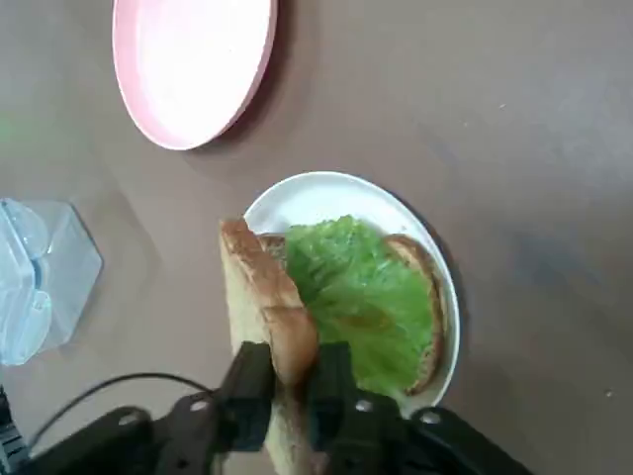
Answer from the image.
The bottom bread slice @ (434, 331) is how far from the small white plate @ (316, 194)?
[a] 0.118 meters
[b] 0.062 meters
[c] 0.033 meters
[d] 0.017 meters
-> a
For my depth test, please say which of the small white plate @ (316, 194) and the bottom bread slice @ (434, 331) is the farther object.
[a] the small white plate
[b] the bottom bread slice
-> a
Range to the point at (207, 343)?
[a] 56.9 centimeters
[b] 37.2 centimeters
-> b
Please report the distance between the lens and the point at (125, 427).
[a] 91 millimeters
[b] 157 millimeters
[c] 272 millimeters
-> a
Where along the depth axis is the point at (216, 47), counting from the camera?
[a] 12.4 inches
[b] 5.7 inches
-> a
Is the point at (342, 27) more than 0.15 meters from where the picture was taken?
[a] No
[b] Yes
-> b
